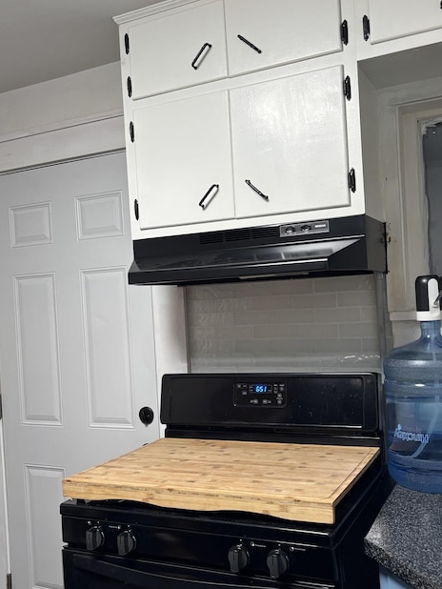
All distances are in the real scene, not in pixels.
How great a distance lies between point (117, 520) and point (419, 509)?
745 millimetres

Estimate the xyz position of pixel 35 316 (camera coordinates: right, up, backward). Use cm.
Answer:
(-78, -9, -267)

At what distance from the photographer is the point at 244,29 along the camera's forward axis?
1.83 m

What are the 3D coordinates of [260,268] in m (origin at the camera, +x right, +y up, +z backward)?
(0.11, 0.07, -1.74)

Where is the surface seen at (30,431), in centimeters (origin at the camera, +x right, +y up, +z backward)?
(-81, -58, -267)

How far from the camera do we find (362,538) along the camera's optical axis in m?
1.51

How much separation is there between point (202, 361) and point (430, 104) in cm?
114

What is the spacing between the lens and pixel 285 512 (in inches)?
55.0

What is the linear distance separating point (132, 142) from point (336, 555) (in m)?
1.34

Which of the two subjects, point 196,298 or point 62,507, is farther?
point 196,298

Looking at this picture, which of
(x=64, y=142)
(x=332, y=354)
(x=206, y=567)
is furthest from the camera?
(x=64, y=142)

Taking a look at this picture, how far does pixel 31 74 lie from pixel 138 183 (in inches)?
34.1

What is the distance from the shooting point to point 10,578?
2667mm

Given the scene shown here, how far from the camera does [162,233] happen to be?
6.43 feet

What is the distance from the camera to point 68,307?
2594mm

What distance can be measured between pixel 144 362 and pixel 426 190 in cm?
119

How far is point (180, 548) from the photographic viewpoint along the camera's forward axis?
1.50 m

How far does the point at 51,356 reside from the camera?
8.63 feet

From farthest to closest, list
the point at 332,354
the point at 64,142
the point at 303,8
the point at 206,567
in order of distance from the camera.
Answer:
1. the point at 64,142
2. the point at 332,354
3. the point at 303,8
4. the point at 206,567

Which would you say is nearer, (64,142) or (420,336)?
(420,336)

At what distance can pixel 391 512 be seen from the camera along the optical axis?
154cm

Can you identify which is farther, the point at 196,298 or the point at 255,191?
the point at 196,298

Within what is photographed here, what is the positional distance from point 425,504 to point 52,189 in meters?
1.85
